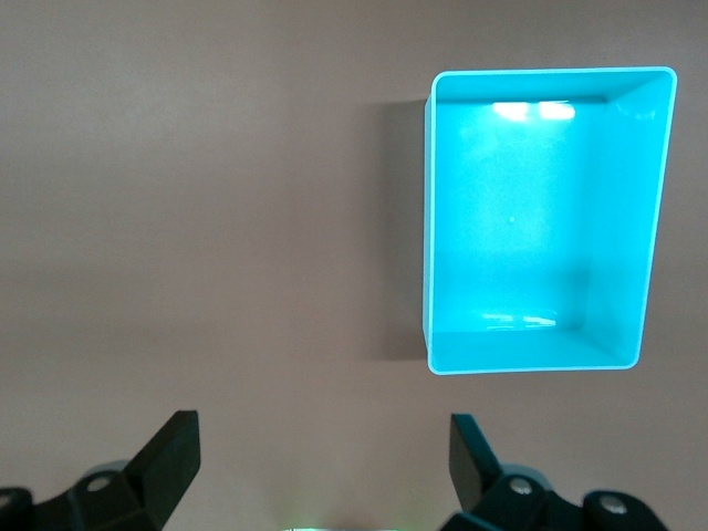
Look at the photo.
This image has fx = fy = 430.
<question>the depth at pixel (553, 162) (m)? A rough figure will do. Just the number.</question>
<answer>0.53</answer>
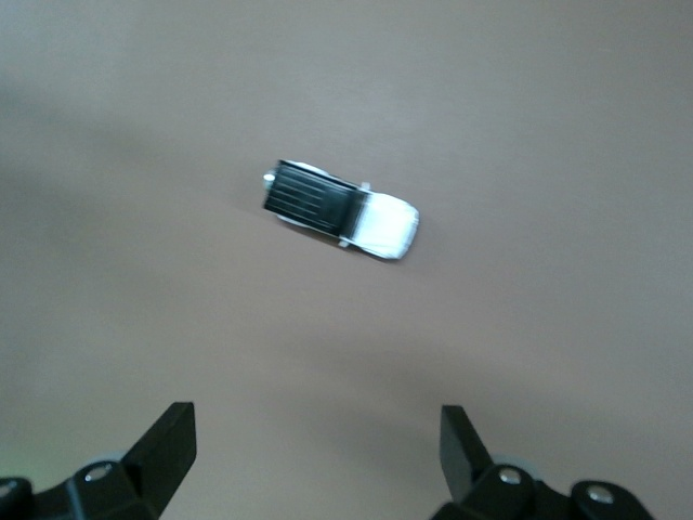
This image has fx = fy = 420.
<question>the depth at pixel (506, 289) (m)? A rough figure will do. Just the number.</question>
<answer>0.37</answer>
